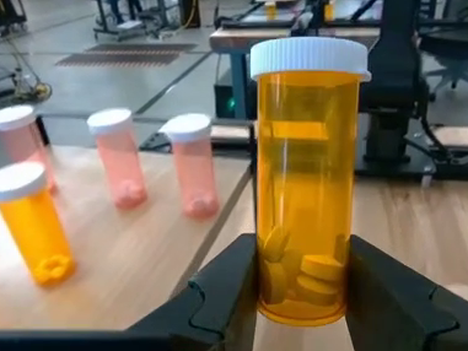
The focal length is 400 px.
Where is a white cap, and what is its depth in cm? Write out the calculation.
Location: (310, 57)
Edge pixels: (251, 56), (366, 59)
Size in pixels = sqrt((366 - 251)^2 + (59 - 56)^2) = 115 px
True size ≈ 2.6 cm
Distance from the camera = focal length * true size / size in pixels = 400 * 2.6 / 115 = 9.0 cm
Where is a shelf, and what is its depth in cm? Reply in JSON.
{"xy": [119, 226], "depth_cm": 25.4}
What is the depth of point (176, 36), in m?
5.160
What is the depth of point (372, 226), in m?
0.474
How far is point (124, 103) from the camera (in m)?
3.223
